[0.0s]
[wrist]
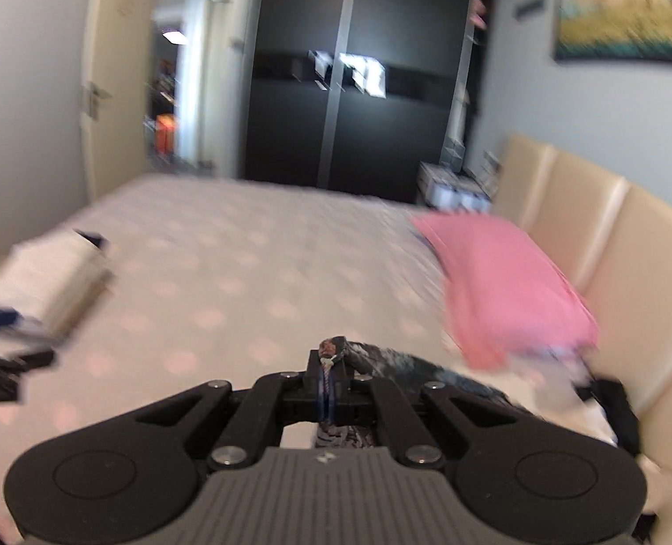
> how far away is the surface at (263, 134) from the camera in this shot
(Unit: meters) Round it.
About 2.2 metres.
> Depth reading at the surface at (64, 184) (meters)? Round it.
About 1.5 metres.
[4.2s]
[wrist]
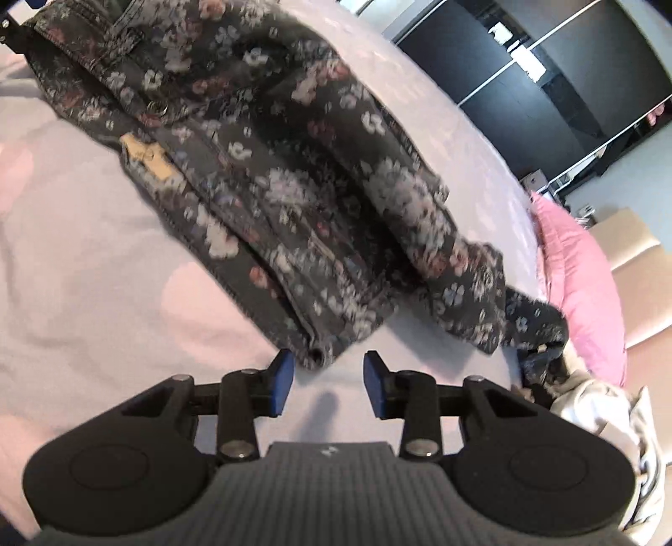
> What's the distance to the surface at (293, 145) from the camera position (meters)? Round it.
About 0.2 metres.
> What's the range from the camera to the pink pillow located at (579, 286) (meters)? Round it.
About 0.6 metres.
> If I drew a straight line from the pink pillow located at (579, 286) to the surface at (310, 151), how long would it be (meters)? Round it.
About 0.8 metres.
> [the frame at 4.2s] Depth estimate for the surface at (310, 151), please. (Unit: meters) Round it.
About 0.2 metres.
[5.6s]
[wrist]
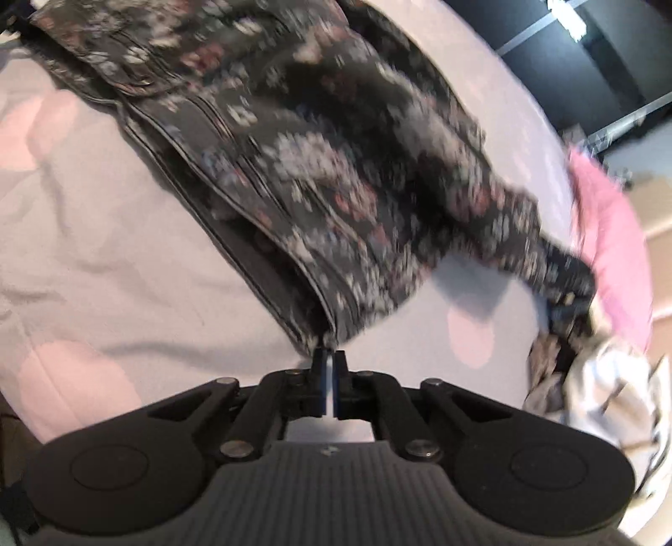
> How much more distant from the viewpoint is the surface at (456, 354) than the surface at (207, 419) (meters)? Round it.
About 0.2 metres.
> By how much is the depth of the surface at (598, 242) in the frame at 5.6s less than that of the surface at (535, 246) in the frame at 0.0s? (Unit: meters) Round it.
0.3 metres.
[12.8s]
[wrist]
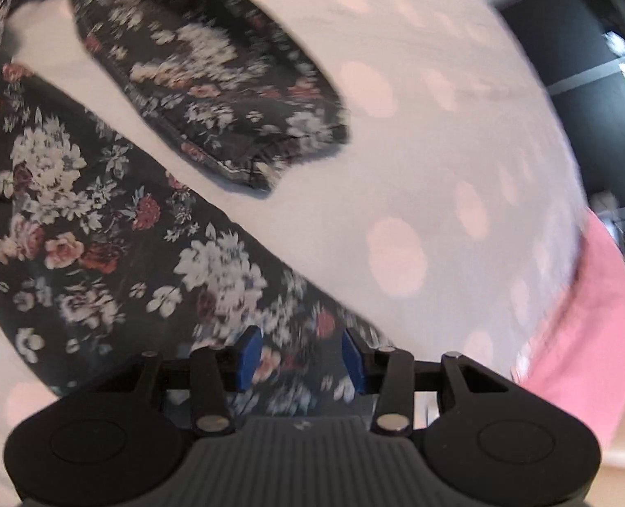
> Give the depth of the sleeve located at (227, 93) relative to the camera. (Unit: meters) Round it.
About 0.2 metres.
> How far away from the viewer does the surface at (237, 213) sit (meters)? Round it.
About 0.2 metres.
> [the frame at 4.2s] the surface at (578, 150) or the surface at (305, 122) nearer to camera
The surface at (305, 122).
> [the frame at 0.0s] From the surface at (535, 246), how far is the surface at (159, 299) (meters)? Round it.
About 1.1 metres.
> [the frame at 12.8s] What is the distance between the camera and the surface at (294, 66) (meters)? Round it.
About 0.2 metres.
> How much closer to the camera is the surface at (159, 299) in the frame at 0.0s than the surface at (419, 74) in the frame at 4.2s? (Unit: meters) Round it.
0.2 metres.
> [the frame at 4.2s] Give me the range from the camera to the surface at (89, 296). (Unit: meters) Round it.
About 0.1 metres.
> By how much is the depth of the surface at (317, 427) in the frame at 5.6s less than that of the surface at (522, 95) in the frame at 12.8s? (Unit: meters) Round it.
0.4 metres.
